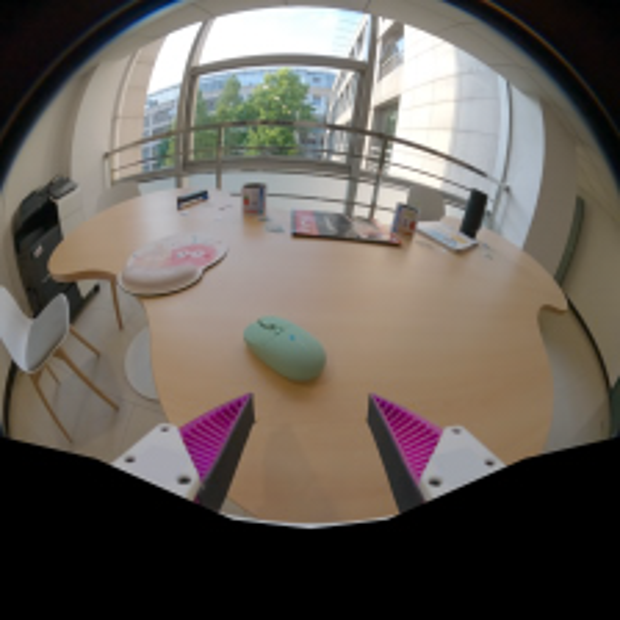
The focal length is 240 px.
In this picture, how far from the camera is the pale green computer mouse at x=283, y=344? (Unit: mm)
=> It's roughly 247 mm from the lens.
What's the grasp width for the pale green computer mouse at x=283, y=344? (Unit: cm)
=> Just about 5 cm.
